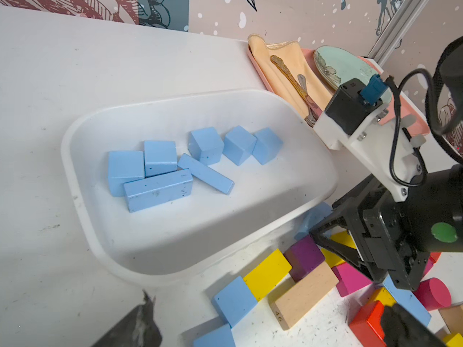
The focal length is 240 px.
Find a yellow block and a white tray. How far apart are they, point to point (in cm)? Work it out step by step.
Yellow block: at (273, 268), depth ≈ 24.3 cm
White tray: at (156, 246), depth ≈ 22.7 cm
Gap across the image ≈ 11.3 cm
Depth gap = 24.3 - 22.7 = 1.6 cm
Total distance = √(gap across the image² + depth gap²) = √(11.3² + 1.6²) = 11.4 cm
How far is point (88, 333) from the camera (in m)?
0.179
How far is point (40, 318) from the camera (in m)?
0.175
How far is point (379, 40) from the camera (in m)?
0.727
